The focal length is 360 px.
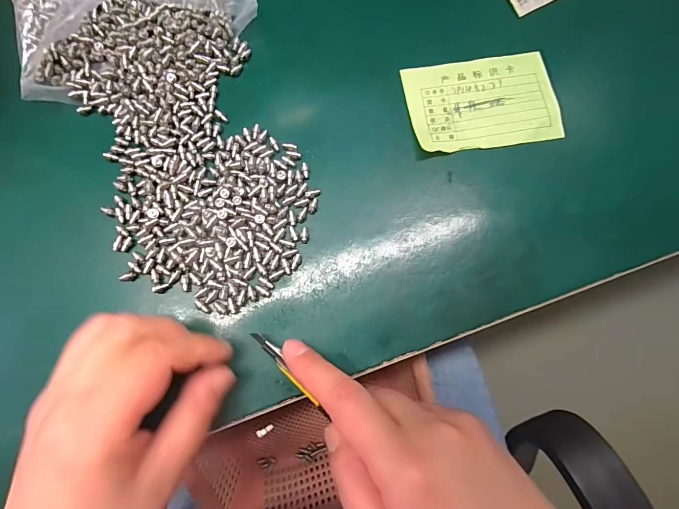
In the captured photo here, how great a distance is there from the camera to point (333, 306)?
0.724 ft

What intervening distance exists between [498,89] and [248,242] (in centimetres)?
19.5

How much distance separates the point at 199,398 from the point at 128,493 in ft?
0.15

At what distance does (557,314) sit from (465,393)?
1.22 meters

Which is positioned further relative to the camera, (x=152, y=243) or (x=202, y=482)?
(x=202, y=482)

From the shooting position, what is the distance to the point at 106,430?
0.14 meters

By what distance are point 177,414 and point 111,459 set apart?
0.111ft

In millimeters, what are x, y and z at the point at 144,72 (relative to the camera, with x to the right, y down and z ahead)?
(-132, -123, 232)

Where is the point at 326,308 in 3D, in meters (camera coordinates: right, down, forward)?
(-0.009, 0.032, 0.220)

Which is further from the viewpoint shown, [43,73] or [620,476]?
[620,476]

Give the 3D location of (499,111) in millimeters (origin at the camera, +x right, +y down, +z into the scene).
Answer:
(106, -96, 244)

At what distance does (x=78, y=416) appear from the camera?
0.14 m

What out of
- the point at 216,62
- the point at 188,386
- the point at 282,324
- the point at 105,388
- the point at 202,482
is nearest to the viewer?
the point at 105,388

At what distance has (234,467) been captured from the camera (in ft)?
1.23

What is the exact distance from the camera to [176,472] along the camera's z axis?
16.9 cm

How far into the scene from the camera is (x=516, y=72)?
9.78 inches

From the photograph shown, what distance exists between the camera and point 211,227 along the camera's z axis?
0.22m

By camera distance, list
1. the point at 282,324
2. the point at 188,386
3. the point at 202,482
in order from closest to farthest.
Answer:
the point at 188,386 → the point at 282,324 → the point at 202,482

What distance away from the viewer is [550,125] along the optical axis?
0.793ft

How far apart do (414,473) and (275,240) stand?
0.14 meters

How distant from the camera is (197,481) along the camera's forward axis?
32.0cm

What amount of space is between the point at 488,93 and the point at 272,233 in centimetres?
17.3

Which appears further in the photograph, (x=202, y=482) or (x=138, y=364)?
(x=202, y=482)
